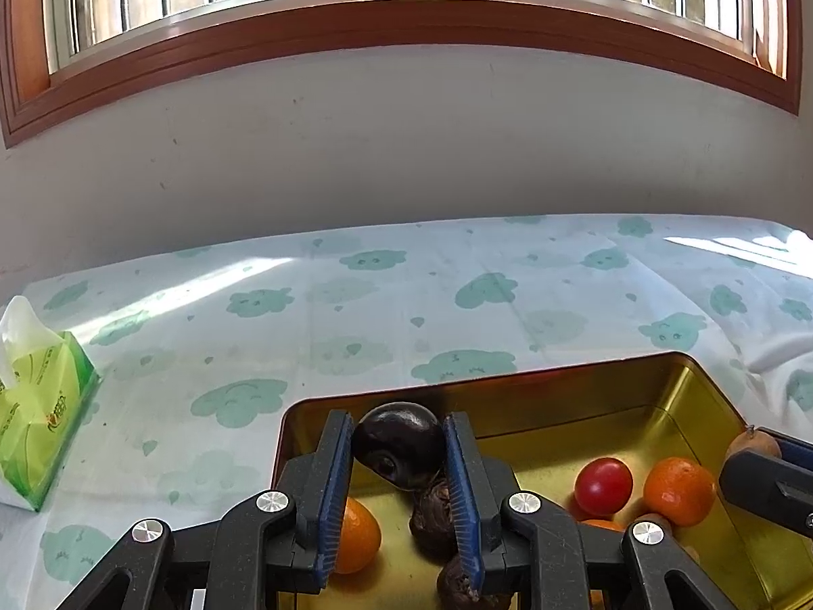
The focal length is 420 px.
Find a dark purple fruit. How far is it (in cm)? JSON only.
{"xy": [400, 437], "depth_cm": 11.2}
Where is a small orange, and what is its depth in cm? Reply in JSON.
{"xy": [362, 535], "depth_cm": 16.2}
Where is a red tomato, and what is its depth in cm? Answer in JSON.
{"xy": [602, 487], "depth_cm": 17.2}
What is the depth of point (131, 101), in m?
0.465
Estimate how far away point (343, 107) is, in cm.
51.2
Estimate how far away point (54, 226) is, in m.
0.549
